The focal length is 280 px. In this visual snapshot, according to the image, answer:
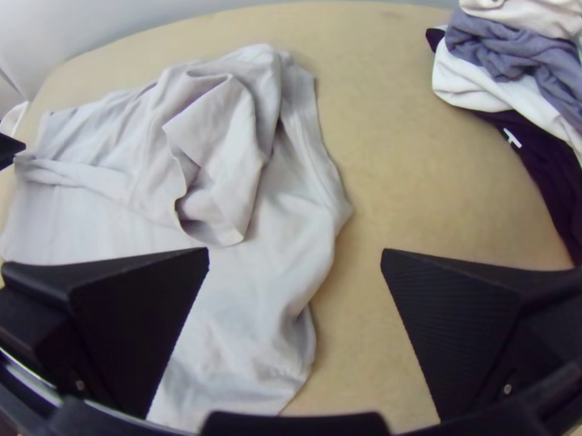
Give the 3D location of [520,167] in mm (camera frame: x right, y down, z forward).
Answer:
(232, -43, 205)

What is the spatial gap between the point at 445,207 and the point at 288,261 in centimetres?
14.1

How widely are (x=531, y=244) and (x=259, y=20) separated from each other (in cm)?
44.9

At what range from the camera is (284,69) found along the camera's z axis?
263mm

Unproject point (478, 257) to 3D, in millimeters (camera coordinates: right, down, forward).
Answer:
(158, 38, 195)

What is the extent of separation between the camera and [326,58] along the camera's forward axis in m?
0.29

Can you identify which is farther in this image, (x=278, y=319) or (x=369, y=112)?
(x=369, y=112)

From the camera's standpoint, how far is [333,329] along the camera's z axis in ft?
0.67

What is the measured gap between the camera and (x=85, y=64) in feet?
1.41

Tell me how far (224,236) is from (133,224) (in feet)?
0.38

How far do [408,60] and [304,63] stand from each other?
0.414 ft

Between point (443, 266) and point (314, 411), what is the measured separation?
0.19 metres

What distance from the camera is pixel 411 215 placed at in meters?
0.22

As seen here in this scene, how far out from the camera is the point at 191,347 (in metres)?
0.21

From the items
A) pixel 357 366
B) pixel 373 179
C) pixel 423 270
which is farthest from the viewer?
pixel 373 179

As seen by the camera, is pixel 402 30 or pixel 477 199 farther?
pixel 402 30

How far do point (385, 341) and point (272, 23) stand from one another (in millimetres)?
414

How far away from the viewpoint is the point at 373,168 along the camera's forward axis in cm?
23.7

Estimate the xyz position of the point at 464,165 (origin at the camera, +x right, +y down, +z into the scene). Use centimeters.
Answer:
(16.2, -4.5, 22.0)

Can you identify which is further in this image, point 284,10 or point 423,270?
point 284,10

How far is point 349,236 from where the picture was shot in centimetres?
22.4

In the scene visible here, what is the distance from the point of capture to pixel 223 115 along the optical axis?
9.26 inches

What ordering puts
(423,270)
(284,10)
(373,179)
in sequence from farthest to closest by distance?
(284,10)
(373,179)
(423,270)
